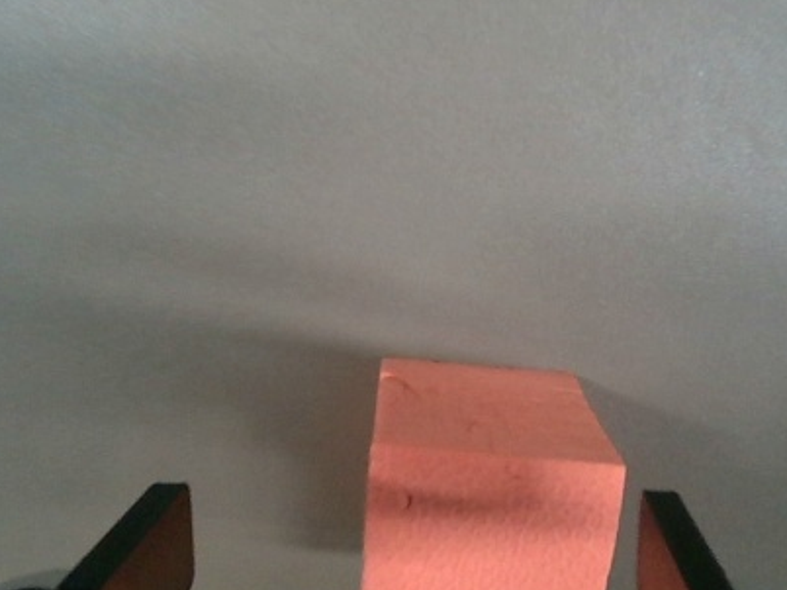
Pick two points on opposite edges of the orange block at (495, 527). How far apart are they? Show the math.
Actual size ≈ 5.7 cm
Edge pixels: (364, 517), (616, 537)
Size in pixels = sqrt((616 - 364)^2 + (537 - 517)^2) = 253 px
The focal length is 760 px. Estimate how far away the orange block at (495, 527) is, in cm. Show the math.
Distance = focal length * actual size / size in pixels = 760 * 5.7 / 253 = 17.1 cm
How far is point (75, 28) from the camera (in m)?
0.207
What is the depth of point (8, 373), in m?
0.222
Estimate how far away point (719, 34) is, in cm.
21.3
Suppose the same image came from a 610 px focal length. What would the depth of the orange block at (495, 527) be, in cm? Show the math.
Distance = focal length * actual size / size in pixels = 610 * 5.7 / 253 = 13.7 cm
